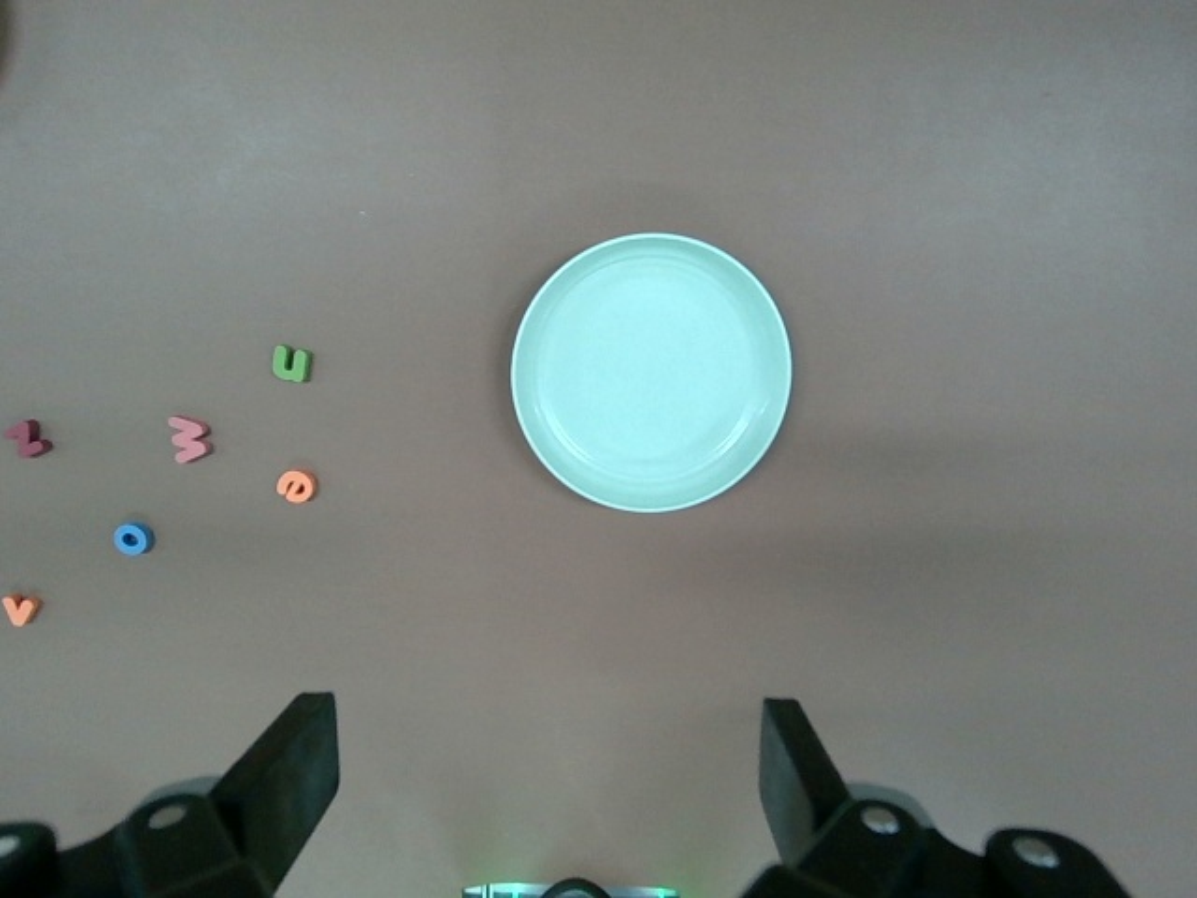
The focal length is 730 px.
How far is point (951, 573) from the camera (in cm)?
58.0
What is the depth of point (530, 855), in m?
0.644
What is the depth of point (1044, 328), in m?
0.533
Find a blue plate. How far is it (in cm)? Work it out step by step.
Location: (649, 360)
Endpoints: (511, 373), (790, 373)
Apparent size = 790 - 511 = 279 px
Real size ≈ 19.8 cm
Distance from the camera = focal length * real size / apparent size = 730 * 19.8 / 279 = 51.8 cm
